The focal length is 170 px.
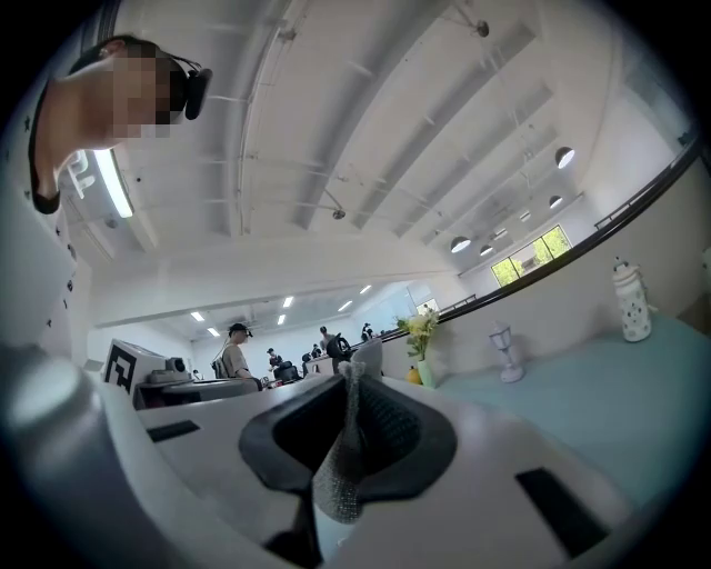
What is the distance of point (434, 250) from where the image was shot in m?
5.746

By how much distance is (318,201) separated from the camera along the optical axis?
2.684 m

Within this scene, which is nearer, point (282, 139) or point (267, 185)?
point (282, 139)

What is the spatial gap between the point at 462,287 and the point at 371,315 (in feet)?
11.272

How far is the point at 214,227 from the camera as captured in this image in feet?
7.318

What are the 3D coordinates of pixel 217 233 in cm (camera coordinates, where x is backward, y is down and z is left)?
(-230.8, -94.6, 238.8)

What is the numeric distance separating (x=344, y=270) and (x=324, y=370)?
2.077 metres

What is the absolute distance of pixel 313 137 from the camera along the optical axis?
1.807 metres

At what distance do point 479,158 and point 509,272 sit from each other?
3.678 m

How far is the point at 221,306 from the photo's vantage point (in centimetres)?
206.0

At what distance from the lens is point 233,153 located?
134.7 cm

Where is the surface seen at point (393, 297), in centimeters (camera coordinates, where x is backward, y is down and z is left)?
(-559.1, 28.9, -128.8)

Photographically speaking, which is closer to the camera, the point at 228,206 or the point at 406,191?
the point at 228,206

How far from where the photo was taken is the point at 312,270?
2.985 m

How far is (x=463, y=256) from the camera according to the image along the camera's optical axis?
549.4cm

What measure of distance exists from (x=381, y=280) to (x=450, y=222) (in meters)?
3.189

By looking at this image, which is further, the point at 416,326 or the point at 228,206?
the point at 228,206
